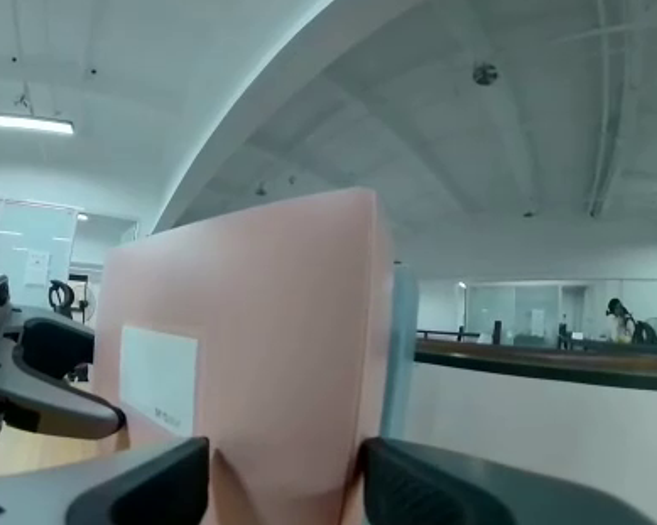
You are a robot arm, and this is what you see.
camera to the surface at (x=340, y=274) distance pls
approx. 87 millimeters
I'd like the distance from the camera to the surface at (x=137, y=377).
approx. 101 millimeters
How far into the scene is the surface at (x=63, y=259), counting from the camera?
approx. 2379 millimeters
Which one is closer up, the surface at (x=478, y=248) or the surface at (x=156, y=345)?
the surface at (x=156, y=345)
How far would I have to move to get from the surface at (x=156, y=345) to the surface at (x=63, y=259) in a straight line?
approx. 4152 millimeters
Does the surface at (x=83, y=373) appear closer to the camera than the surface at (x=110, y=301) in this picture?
nope
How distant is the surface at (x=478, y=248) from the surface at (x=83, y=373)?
approx. 6156 millimeters
